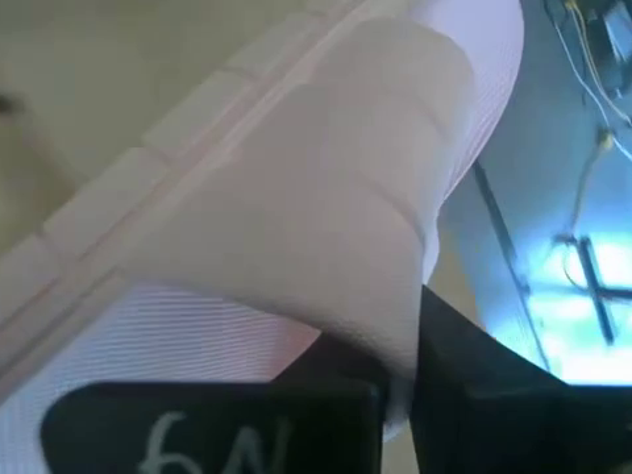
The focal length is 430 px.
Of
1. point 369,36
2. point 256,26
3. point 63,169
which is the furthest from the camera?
point 256,26

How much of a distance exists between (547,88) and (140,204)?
2702mm

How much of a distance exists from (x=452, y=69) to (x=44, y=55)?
0.990ft

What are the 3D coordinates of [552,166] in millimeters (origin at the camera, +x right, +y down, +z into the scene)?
(1325, -395, 2312)

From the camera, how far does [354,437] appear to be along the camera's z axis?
36 mm

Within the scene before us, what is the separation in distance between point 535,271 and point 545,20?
1418 millimetres

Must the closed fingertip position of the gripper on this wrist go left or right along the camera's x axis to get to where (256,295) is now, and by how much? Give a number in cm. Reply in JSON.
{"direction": "left", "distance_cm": 3.0}

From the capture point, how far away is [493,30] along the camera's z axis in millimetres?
133

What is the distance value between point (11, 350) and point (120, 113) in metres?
0.29

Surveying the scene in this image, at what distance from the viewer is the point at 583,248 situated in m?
2.47

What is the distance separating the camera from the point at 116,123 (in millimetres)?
332

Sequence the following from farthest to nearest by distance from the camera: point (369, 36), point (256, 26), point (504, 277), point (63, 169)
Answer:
point (504, 277) > point (256, 26) > point (63, 169) > point (369, 36)

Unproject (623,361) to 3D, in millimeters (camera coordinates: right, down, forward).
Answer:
(2038, 825, 2685)

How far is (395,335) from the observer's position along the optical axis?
80 millimetres

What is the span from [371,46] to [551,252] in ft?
8.26

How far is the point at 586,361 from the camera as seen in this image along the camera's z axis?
2.45 meters

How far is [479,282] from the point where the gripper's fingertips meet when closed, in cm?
201.9

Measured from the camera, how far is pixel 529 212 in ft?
7.17

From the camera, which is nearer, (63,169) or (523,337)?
(63,169)

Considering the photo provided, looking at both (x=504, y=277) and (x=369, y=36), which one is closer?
(x=369, y=36)

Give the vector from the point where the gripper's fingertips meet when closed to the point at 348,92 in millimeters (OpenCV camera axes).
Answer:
(-10, -55, 1)

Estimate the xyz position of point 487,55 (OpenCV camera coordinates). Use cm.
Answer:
(5.7, -6.0, 13.8)

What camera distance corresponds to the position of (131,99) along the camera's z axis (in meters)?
0.34

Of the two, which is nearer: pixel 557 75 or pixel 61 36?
pixel 61 36

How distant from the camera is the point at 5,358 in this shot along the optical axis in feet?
0.28

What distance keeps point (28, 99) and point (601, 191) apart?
3047mm

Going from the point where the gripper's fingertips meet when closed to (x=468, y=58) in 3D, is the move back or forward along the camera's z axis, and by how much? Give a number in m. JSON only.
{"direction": "forward", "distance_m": 0.025}
